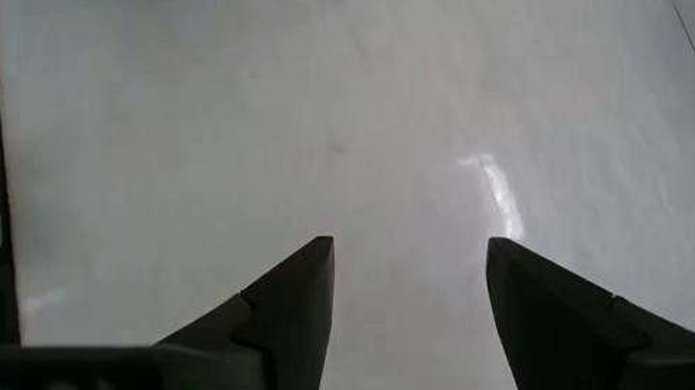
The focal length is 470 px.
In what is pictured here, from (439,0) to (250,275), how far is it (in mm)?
233

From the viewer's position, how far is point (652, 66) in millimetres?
302

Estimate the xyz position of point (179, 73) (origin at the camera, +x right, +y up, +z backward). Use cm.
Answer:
(-12.2, 8.8, -33.9)

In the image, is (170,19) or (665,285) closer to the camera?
(665,285)

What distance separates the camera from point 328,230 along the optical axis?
306mm

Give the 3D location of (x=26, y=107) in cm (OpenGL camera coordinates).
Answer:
(-23.6, 6.4, -34.7)

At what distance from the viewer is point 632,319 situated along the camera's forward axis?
0.216ft

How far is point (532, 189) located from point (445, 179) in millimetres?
57

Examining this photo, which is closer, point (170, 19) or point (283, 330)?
point (283, 330)

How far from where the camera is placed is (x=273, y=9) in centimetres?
34.0

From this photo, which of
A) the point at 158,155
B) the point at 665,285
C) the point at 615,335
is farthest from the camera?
the point at 158,155

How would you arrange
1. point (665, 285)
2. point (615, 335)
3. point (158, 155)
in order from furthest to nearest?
point (158, 155) → point (665, 285) → point (615, 335)

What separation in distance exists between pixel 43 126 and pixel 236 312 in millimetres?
348

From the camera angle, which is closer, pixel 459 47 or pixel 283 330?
pixel 283 330

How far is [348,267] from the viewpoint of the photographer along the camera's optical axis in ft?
0.986

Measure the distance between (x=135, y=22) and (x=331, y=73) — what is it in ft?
0.516

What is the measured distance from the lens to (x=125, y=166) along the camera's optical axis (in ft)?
1.082

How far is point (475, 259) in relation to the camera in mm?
293

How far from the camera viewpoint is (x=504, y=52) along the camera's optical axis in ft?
1.034

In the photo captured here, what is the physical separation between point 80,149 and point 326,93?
0.180 metres

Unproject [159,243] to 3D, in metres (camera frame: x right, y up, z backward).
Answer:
(-0.126, -0.032, -0.317)

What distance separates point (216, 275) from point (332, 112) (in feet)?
0.438

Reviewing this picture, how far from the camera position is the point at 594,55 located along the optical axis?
12.12 inches
